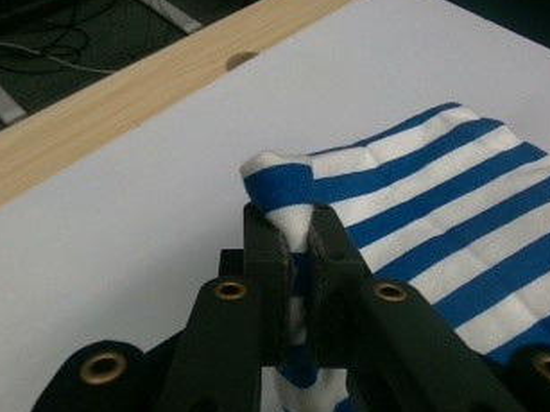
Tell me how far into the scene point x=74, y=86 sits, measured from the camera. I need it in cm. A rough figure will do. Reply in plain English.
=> The camera sees point x=74, y=86 at a depth of 125 centimetres.
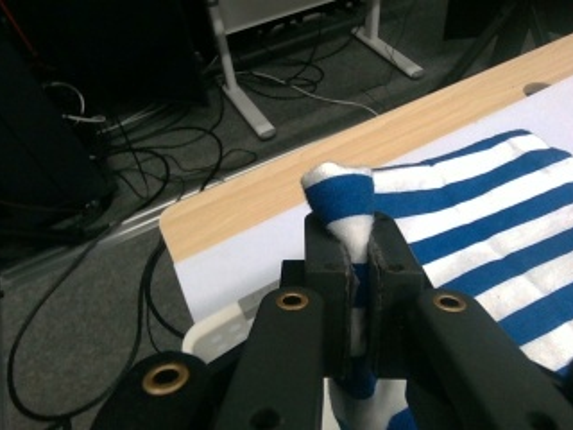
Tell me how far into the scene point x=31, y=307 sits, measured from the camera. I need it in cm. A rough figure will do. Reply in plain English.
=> The camera sees point x=31, y=307 at a depth of 116 centimetres.
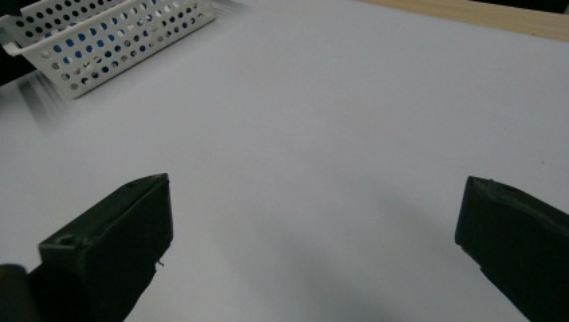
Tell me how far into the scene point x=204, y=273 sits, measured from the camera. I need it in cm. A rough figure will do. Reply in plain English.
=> The camera sees point x=204, y=273 at a depth of 19 centimetres.
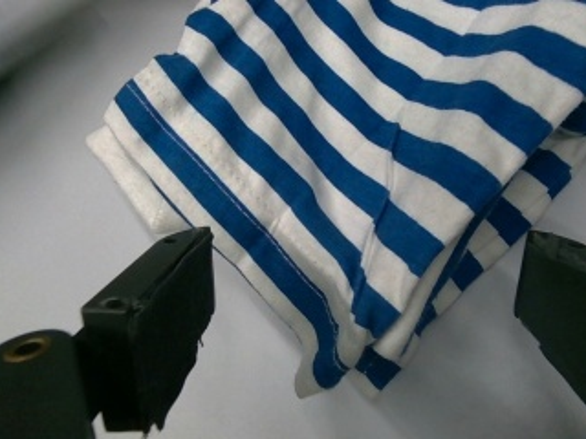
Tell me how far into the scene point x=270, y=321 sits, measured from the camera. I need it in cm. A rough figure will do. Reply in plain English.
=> The camera sees point x=270, y=321 at a depth of 13 centimetres.
